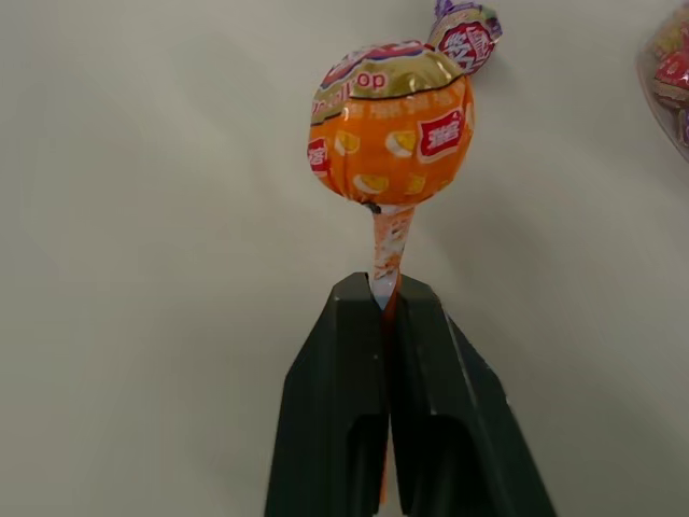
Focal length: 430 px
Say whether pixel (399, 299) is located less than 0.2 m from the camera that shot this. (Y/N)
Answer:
Y
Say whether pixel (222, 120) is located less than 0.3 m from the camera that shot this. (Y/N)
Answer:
Y
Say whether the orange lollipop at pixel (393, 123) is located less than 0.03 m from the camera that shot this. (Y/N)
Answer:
N
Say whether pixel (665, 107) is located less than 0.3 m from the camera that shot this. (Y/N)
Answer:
Y
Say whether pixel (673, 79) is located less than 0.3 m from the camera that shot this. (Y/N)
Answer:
Y
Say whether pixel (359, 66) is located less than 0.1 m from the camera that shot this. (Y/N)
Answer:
Y
